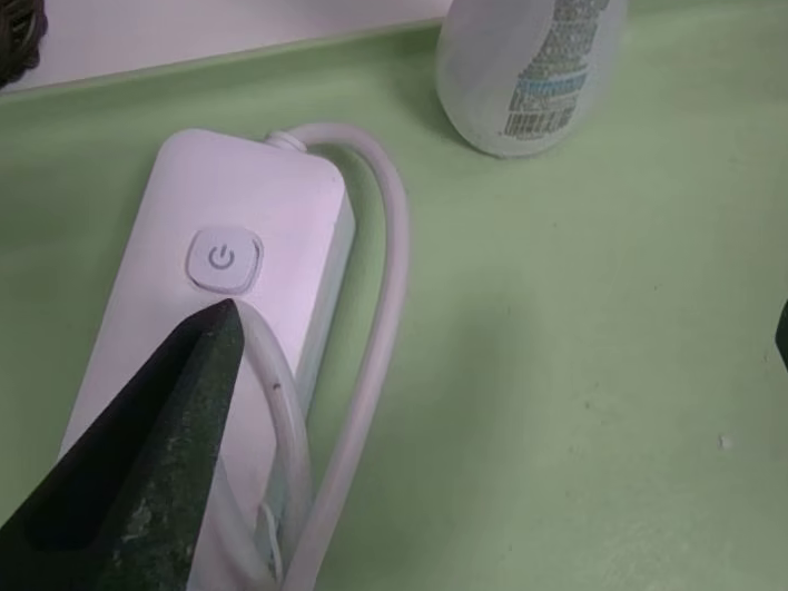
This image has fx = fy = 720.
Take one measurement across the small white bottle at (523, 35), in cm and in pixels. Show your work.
Actual span ≈ 4.3 cm
Edge pixels: (449, 11), (612, 64)
Span in the image = sqrt((612 - 449)^2 + (64 - 11)^2) = 171 px
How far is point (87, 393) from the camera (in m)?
0.17
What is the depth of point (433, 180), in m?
0.22
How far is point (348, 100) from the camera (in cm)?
21.9
